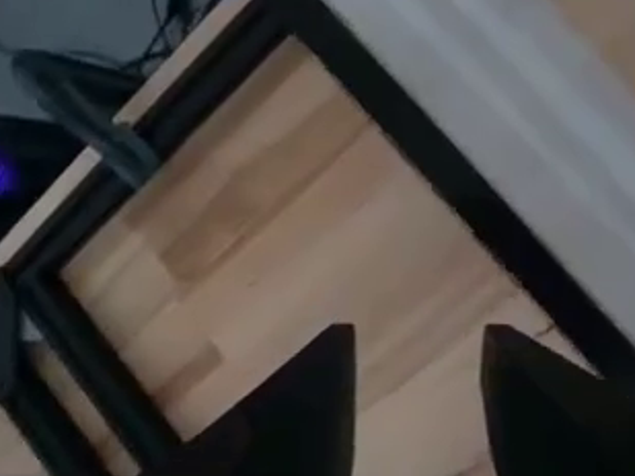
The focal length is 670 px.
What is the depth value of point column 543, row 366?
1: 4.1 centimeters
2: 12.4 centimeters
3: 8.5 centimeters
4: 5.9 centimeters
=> 3
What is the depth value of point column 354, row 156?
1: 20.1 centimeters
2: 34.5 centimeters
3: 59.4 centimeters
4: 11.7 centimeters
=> 2
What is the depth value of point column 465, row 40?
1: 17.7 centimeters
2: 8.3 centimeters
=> 1
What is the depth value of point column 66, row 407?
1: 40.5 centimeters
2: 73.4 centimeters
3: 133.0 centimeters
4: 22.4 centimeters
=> 1
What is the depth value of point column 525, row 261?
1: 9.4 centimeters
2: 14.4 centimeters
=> 2
